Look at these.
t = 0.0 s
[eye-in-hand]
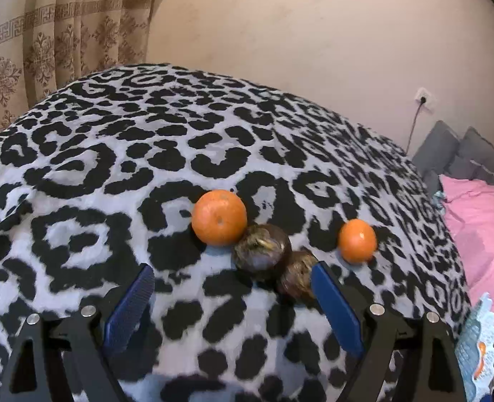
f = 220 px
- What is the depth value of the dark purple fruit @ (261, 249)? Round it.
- 0.14 meters.
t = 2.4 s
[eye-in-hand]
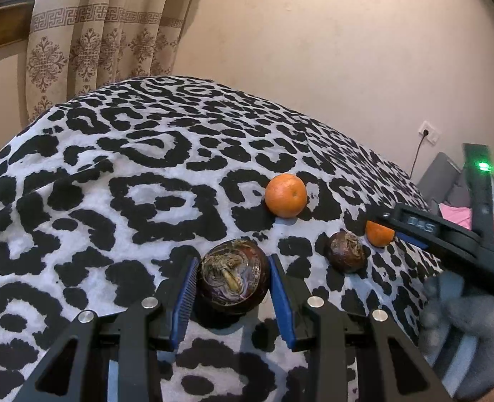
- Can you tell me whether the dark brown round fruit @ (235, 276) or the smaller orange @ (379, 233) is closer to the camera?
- The dark brown round fruit.
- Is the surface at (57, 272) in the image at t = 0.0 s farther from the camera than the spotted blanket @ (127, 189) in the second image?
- No.
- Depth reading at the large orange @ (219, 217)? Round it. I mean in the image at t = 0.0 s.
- 0.14 meters.
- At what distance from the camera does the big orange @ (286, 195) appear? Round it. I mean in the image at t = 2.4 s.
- 0.19 meters.
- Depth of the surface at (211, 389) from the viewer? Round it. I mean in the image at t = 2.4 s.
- 0.09 meters.
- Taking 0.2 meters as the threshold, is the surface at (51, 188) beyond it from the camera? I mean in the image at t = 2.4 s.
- No.
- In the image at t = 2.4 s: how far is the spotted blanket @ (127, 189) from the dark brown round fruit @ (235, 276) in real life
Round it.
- 0.11 meters.
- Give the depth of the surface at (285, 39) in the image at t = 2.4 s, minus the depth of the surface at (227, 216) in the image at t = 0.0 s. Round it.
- 0.72 meters.
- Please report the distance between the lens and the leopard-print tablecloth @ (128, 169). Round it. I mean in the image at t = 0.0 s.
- 0.17 meters.
